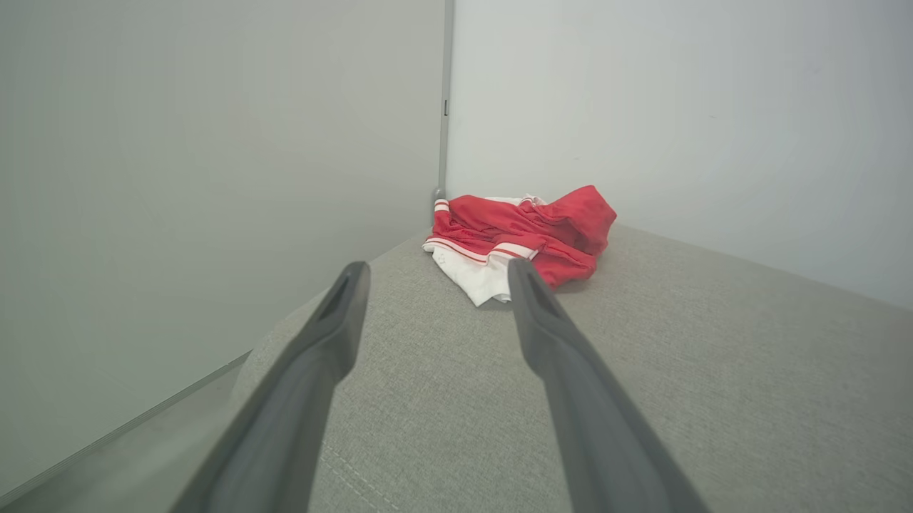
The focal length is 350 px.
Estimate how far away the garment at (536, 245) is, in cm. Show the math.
Real size ≈ 18.6 cm
Opposite edges: (433, 254), (606, 239)
Apparent size = sqrt((606 - 433)^2 + (254 - 239)^2) = 174 px
Depth = focal length * real size / apparent size = 350 * 18.6 / 174 = 37.4 cm
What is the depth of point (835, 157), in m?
0.495
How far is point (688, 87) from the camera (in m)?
0.576
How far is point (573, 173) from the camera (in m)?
0.743
